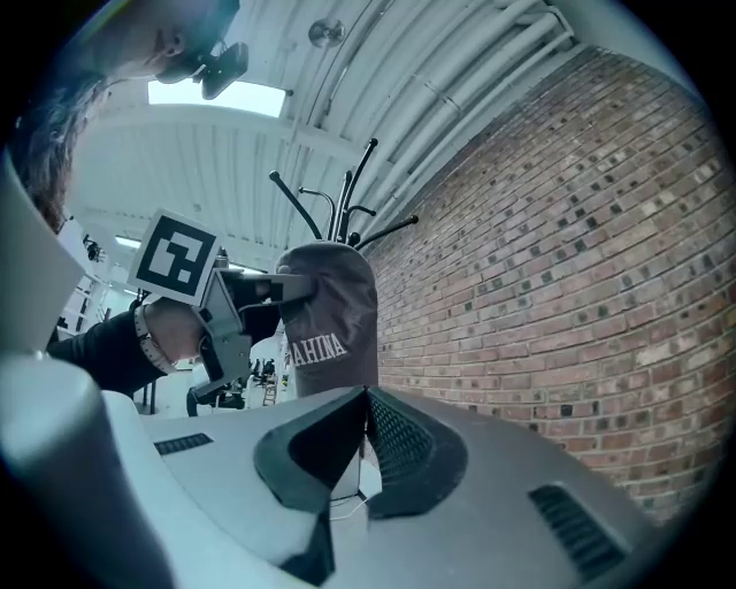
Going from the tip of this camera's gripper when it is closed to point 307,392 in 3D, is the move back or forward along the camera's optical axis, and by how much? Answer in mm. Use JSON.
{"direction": "forward", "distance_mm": 82}

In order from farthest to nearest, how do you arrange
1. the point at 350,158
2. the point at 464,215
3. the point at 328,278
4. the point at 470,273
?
1. the point at 350,158
2. the point at 464,215
3. the point at 470,273
4. the point at 328,278

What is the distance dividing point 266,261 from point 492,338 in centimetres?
329.3

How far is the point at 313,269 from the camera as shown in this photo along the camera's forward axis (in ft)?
0.71

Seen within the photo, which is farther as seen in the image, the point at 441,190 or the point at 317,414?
the point at 441,190

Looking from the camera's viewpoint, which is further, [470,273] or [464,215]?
[464,215]

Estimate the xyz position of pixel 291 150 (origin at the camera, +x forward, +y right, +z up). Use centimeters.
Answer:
(122.5, -69.9, 135.8)

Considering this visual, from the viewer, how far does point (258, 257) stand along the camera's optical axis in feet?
8.18

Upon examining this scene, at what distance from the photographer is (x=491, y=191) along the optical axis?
0.71 m

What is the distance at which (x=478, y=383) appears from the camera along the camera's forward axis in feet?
2.04

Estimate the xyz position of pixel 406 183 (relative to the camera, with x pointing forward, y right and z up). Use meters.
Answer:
(1.231, 0.310, 0.926)

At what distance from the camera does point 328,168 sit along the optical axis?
1429 millimetres

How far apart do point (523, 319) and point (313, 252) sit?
2.427 ft

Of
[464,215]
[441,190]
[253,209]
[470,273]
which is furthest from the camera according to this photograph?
[253,209]

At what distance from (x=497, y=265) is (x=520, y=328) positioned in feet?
0.96

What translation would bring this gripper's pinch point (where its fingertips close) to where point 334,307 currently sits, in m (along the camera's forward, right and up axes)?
(0.110, -0.036, 0.041)

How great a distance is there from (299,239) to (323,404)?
8.841 feet

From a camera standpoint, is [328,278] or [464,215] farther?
[464,215]

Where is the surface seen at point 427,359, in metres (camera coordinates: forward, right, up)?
(0.913, 0.331, -0.342)

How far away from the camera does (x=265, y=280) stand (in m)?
0.16

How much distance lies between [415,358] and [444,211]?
37.52 inches

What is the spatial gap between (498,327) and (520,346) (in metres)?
0.12

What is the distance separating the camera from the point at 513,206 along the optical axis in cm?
60.1

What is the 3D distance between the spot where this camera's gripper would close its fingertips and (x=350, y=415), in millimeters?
23

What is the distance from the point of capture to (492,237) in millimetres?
693

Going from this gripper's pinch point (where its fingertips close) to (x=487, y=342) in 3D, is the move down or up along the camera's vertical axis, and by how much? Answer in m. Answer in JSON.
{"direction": "down", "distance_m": 0.133}

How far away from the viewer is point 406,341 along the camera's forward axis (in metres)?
1.10
